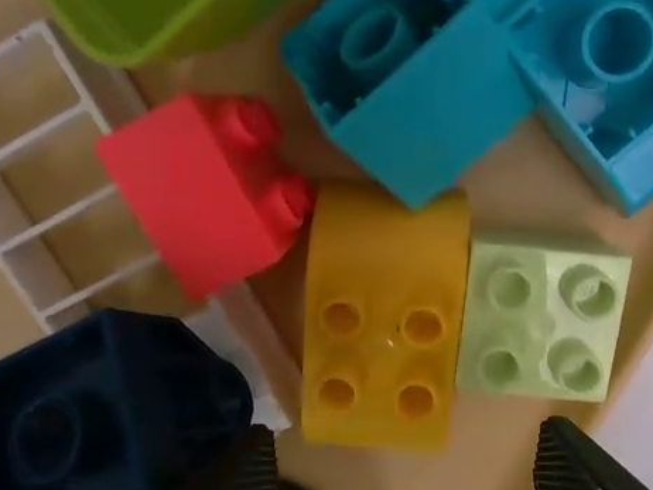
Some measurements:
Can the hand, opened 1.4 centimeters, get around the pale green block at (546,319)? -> no
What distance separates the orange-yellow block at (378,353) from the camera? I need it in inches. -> approx. 4.4 inches
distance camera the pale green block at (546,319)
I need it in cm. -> approx. 11.2 centimeters
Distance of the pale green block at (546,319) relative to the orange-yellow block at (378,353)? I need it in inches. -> approx. 1.4 inches
